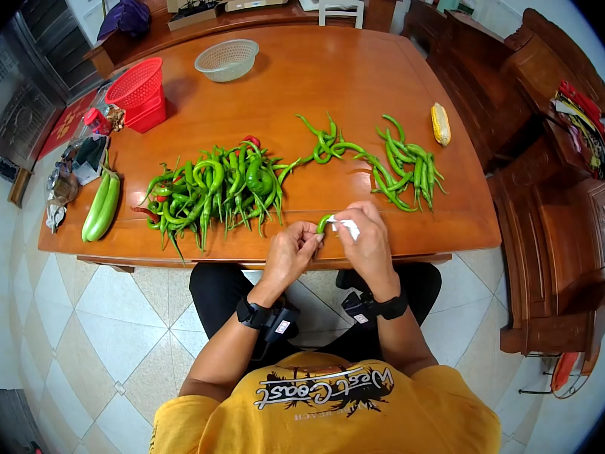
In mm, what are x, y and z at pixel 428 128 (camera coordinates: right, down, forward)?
(320, -249, 489)

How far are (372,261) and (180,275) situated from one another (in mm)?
892

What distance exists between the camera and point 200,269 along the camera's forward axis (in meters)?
0.514

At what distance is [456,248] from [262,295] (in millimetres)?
403

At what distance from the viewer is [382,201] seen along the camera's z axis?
425mm

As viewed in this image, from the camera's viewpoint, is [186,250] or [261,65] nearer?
[186,250]

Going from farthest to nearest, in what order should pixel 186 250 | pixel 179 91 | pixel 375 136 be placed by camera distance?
pixel 179 91
pixel 375 136
pixel 186 250

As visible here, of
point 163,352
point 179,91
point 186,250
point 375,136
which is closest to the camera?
point 186,250

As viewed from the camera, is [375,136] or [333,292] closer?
[375,136]

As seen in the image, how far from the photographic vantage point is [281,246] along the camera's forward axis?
330mm

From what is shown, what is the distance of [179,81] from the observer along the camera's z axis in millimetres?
555

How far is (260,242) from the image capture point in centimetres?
39.4

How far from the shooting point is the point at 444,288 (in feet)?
3.001

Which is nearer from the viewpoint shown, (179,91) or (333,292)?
(179,91)

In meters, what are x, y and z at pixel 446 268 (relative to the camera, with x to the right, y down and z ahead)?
(0.690, 0.199, 0.946)

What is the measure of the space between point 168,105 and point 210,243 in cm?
44.0

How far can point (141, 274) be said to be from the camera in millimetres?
898

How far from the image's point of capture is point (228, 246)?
394 mm

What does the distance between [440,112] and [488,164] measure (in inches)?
36.29

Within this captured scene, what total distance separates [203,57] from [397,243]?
2.333 feet

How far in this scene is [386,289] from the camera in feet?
1.010

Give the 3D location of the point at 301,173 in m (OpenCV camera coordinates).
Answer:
(-0.002, -0.101, 0.436)

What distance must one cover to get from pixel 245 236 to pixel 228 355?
0.663ft
